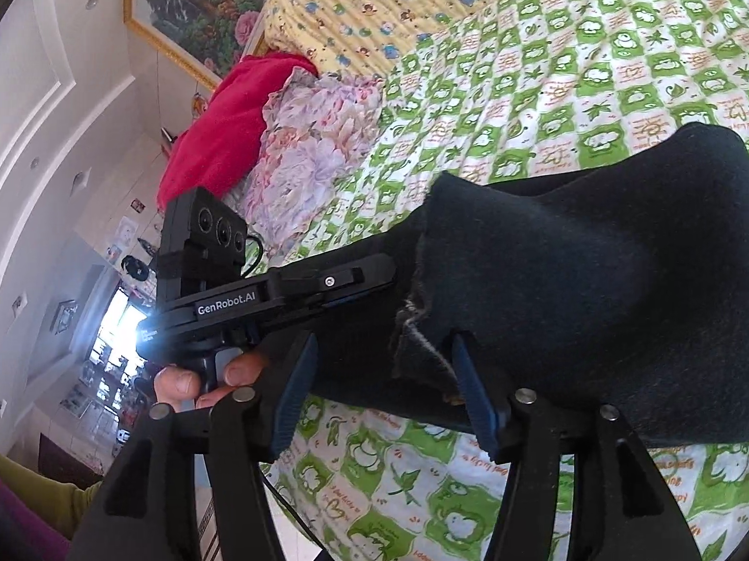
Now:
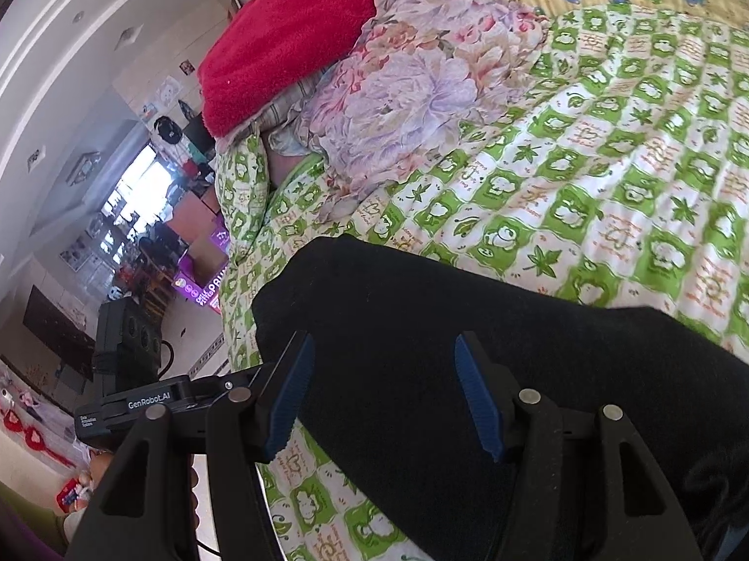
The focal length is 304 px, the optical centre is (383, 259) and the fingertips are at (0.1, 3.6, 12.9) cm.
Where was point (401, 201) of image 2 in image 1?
[307, 242]
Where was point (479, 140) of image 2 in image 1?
[345, 186]
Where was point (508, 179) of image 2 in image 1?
[359, 199]
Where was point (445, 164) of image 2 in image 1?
[328, 210]
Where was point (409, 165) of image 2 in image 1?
[309, 221]
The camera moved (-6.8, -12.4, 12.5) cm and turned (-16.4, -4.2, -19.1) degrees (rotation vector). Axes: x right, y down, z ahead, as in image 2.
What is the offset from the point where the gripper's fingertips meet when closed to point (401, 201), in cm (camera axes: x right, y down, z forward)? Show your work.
Same point in image 1: (307, 242)
Lens distortion: small
With the camera's turn undone = (307, 242) rotated by (16.4, 4.2, 19.1) degrees = (351, 131)
Disparity in y = 131 - 201 = -70 px
Pixels from centre = 131 - 259 = -128 px
Depth = (focal length * move down - pixels from centre * move ahead) / disparity = (304 * (-12.4) - (-128) * 12.5) / (-70) = (-3769.6 - (-1600)) / (-70) = -2169.6 / (-70) = 31.0 cm
Right of the camera = (x - centre x) * depth / focal length = (401 - 383) * 31.0 / 304 = 1.8 cm
Down from the camera = (y - centre y) * depth / focal length = (201 - 259) * 31.0 / 304 = -5.9 cm
Offset = (right, down, depth) - fingertips = (1.8, -5.9, 31.0) - (0.1, 3.6, 12.9) = (1.7, -9.5, 18.1) cm
Between the fingers? no
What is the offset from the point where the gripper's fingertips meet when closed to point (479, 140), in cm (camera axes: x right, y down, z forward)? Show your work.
Same point in image 1: (345, 186)
Lens distortion: too large to triangulate
Depth ≈ 29.7 cm
Right of the camera ≈ 10.4 cm
Down from the camera ≈ -12.7 cm
Offset = (right, down, depth) - fingertips = (10.4, -12.7, 29.7) - (0.1, 3.6, 12.9) = (10.3, -16.3, 16.8) cm
Between the fingers? no
